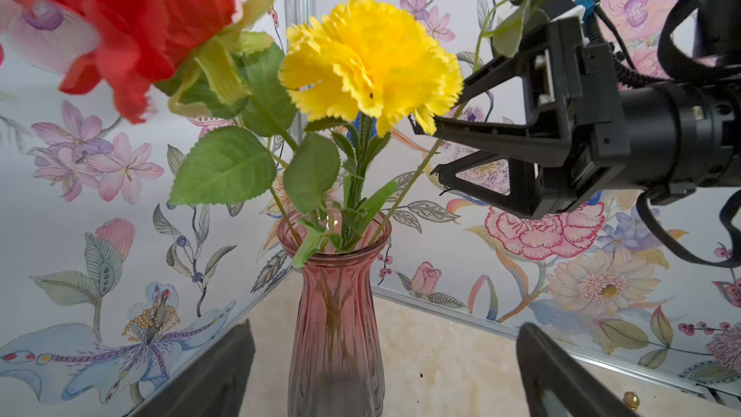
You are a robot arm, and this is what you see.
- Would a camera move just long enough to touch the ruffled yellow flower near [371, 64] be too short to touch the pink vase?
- Yes
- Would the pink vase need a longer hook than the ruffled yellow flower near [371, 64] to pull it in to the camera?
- Yes
